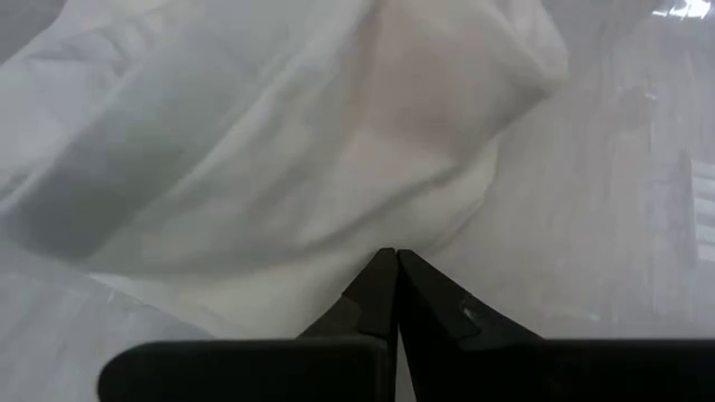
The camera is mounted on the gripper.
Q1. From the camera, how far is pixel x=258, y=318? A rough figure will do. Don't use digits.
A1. one hundred sixteen millimetres

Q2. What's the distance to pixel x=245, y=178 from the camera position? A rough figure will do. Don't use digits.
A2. one hundred twenty-five millimetres

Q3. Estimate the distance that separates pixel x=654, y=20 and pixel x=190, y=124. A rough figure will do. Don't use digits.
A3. two hundred five millimetres

